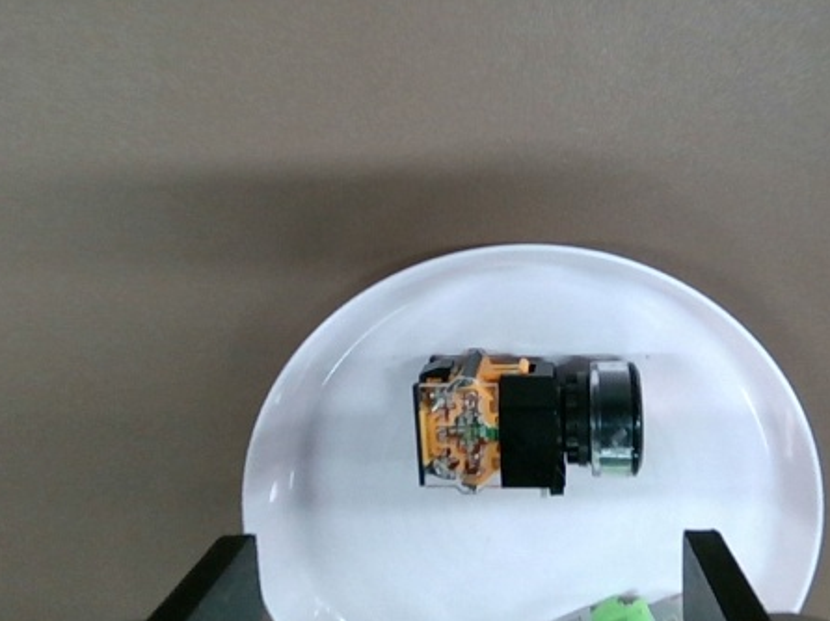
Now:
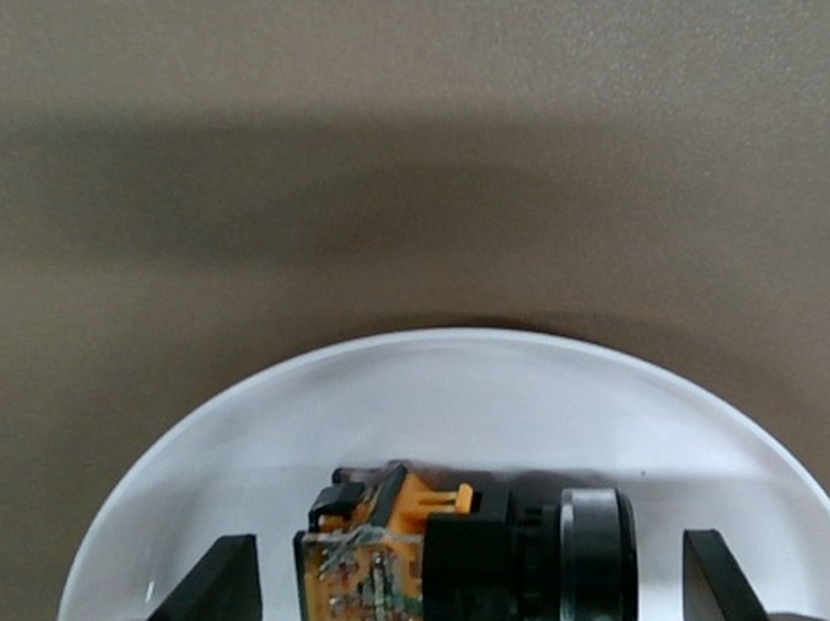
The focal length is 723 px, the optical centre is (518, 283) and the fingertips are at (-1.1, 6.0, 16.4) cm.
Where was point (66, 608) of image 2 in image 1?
[253, 447]
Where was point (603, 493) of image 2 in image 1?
[620, 365]
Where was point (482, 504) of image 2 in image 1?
[536, 369]
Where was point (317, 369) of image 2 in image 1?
[415, 281]
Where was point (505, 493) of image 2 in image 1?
[551, 366]
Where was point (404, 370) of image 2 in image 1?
[478, 282]
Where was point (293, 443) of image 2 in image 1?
[401, 336]
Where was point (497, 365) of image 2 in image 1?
[543, 276]
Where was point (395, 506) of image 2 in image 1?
[478, 369]
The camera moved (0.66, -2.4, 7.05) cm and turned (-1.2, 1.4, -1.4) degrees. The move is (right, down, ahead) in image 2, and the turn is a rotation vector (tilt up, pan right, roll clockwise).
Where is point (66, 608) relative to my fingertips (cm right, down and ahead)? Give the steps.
Match in image 1: (253, 447)
Lens distortion: small
Without the rotation = (253, 447) rotated by (1.2, -1.4, 1.4) degrees = (230, 426)
Disparity in y = 426 - 608 = -182 px
Pixels from centre = 426 - 283 = 143 px
Depth = (focal length * move down - pixels from centre * move ahead) / disparity = (723 * (-2.4) - 143 * 7.05) / (-182) = (-1735.2 - 1008.15) / (-182) = -2743.35 / (-182) = 15.1 cm
Right of the camera ≈ -9.6 cm
Down from the camera ≈ 6.9 cm
Offset = (right, down, depth) - fingertips = (-9.6, 6.9, 15.1) - (-1.1, 6.0, 16.4) = (-8.5, 0.9, -1.3) cm
Between the fingers? no
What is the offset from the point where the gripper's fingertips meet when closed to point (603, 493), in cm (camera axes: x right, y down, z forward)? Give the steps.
Match in image 1: (620, 365)
Lens distortion: small
Without the rotation = (620, 365) rotated by (1.2, -1.4, 1.4) degrees = (600, 352)
Disparity in y = 352 - 493 = -141 px
Pixels from centre = 352 - 283 = 69 px
Depth = (focal length * move down - pixels from centre * move ahead) / disparity = (723 * (-2.4) - 69 * 7.05) / (-141) = (-1735.2 - 486.45) / (-141) = -2221.65 / (-141) = 15.8 cm
Right of the camera = (x - centre x) * depth / focal length = (603 - 518) * 15.8 / 723 = 1.9 cm
Down from the camera = (y - centre y) * depth / focal length = (493 - 283) * 15.8 / 723 = 4.6 cm
Offset = (right, down, depth) - fingertips = (1.9, 4.6, 15.8) - (-1.1, 6.0, 16.4) = (3.0, -1.4, -0.6) cm
Between the fingers? maybe
